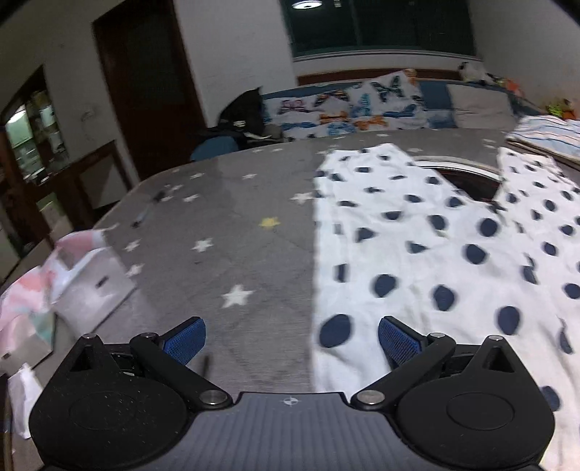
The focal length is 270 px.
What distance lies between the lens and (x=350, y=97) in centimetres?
161.2

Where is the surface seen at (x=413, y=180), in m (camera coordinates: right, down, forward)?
(0.152, -0.091, 0.301)

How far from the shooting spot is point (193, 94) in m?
1.83

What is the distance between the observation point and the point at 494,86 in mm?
1475

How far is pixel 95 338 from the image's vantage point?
0.08 m

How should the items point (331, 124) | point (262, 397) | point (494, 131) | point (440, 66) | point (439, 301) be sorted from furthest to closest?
1. point (440, 66)
2. point (331, 124)
3. point (494, 131)
4. point (439, 301)
5. point (262, 397)

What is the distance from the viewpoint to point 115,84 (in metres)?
1.70

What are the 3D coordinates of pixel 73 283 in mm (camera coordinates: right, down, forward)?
(-202, 27, 187)

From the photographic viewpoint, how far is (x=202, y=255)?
0.865 ft

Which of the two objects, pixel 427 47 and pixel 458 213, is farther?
pixel 427 47

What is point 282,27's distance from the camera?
1.51 metres

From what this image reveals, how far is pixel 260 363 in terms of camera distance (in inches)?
6.17

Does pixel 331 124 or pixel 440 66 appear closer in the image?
pixel 331 124

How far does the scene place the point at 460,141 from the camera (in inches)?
16.37

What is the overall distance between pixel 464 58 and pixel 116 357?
11.108ft

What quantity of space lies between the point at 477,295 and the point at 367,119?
5.953 ft

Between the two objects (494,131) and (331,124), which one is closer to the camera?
(494,131)

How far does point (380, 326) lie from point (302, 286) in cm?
8.1

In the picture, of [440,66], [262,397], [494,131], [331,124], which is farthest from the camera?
[440,66]

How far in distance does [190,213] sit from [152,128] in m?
2.36

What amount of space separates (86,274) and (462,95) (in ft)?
7.69

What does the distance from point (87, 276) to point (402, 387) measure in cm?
26.1

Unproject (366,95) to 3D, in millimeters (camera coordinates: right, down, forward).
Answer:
(524, -1109, 1593)
